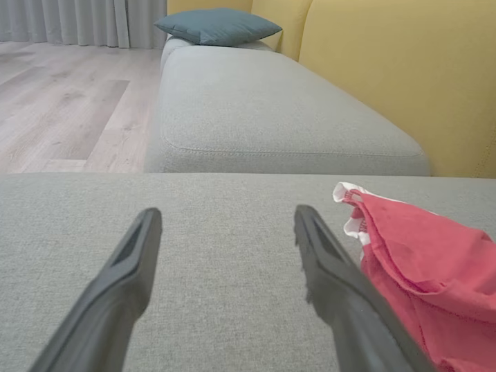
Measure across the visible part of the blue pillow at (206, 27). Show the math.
True span ≈ 62.8 cm
Edge pixels: (158, 27), (280, 27)
Span in pixels = 280 - 158 = 122 px
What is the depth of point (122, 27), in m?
3.324
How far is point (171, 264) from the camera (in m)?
0.274
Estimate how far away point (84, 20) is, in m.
3.272
